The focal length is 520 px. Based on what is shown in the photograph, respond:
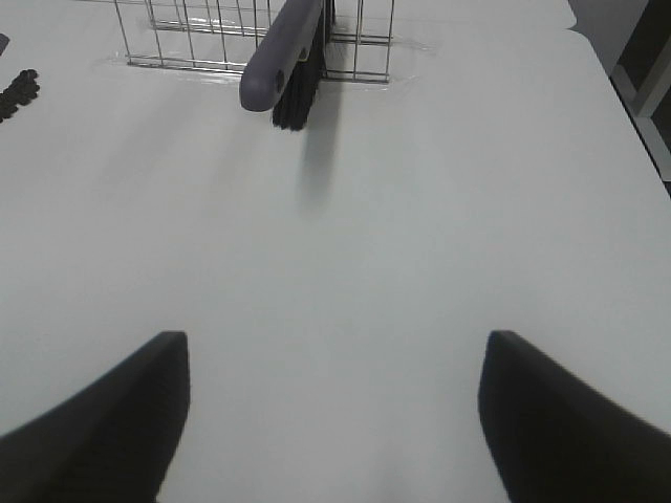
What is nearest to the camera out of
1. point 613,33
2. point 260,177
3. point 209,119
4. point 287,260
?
point 287,260

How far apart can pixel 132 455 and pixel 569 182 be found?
0.49 meters

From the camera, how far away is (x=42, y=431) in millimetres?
76

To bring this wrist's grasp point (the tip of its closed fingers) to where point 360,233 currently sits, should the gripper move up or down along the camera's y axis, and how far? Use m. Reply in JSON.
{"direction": "up", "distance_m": 0.032}

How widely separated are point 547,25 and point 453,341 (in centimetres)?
49.8

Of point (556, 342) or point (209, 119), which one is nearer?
point (556, 342)

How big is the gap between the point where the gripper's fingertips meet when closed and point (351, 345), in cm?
26.4

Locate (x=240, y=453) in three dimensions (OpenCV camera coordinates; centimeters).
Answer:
(-5.9, 13.7, 32.9)

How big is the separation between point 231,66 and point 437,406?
0.44 m

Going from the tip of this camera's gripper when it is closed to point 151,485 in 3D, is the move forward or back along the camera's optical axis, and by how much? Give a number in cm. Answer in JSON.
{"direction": "back", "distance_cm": 2.2}

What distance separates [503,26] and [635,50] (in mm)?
1205

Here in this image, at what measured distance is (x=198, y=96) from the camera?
0.56m

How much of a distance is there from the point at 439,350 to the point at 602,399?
0.30 m

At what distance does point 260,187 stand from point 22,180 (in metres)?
0.21

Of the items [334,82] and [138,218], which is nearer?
[138,218]

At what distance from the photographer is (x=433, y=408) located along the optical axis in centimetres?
35.2

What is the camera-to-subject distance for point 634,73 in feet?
5.35

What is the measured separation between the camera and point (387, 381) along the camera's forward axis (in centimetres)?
36.2

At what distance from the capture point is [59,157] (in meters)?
0.50

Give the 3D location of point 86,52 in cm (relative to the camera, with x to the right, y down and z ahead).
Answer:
(-28.7, -20.8, 61.0)

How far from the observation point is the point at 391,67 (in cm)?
61.3

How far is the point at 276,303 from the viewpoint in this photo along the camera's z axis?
400mm

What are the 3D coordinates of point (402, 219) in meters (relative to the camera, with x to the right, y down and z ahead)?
(0.058, -0.012, 0.460)

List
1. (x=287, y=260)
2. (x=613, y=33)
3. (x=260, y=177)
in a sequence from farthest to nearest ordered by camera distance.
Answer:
1. (x=613, y=33)
2. (x=260, y=177)
3. (x=287, y=260)

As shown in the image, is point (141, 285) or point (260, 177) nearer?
point (141, 285)

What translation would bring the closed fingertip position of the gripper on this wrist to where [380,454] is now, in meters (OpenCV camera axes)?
(0.028, 0.107, 0.211)

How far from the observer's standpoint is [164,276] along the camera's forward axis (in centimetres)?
41.3
